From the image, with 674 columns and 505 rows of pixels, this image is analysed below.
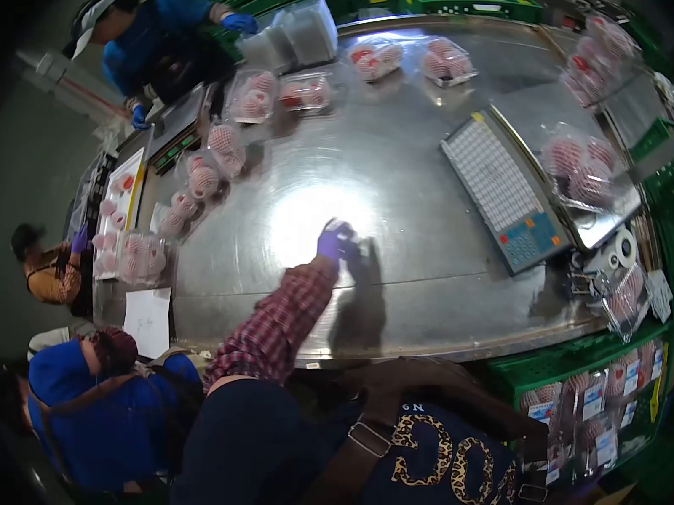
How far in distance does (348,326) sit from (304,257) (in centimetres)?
19.1

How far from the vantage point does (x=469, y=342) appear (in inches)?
18.29

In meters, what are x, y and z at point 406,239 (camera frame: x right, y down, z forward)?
(0.147, -0.028, 0.540)

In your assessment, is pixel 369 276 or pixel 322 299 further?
pixel 369 276

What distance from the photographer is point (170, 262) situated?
0.760 metres

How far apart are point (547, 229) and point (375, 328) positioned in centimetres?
40.2

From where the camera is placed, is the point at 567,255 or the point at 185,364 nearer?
the point at 567,255

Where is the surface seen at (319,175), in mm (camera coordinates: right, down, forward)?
(-47, -201, 651)

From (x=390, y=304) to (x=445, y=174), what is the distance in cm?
33.3

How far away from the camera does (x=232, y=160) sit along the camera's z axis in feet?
2.153

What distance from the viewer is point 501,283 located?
0.460 meters

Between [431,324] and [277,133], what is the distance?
678 millimetres

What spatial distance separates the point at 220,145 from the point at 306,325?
53.0 centimetres

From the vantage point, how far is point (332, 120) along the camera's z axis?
68.3 centimetres

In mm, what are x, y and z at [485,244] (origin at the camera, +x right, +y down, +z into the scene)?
(315, -19, 486)

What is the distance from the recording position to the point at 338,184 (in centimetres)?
62.7

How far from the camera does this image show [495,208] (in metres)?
0.432

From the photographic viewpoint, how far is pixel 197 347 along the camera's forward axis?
2.198 ft

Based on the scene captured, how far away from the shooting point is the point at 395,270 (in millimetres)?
534

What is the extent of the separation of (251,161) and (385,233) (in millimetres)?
455

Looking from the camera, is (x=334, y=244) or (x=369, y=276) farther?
(x=369, y=276)
